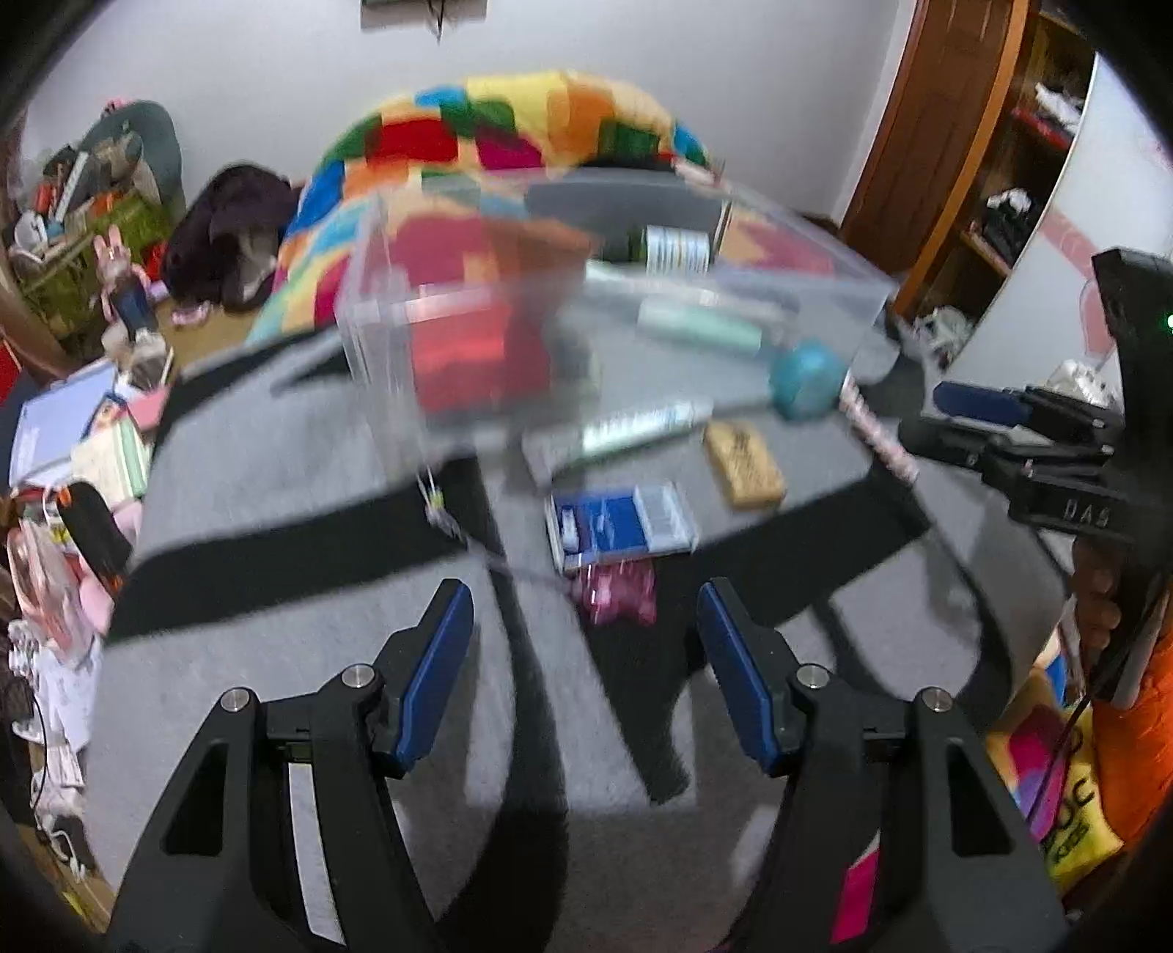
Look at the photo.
Q: The colourful quilt at (x=539, y=120) — depth in metres?
A: Approximately 0.650 m.
Q: What is the real-world size of the blue card pack at its longest in metres?
A: Approximately 0.050 m.
